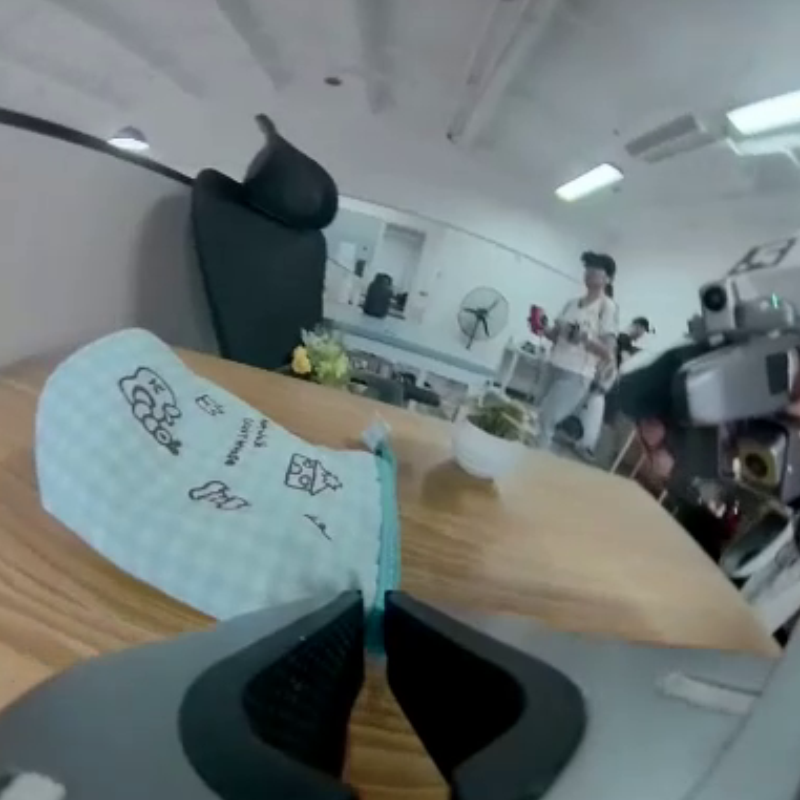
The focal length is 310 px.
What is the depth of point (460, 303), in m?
4.632
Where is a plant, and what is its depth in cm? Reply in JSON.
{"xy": [498, 414], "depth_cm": 26.2}
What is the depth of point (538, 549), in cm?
21.2
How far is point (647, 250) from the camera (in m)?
3.492
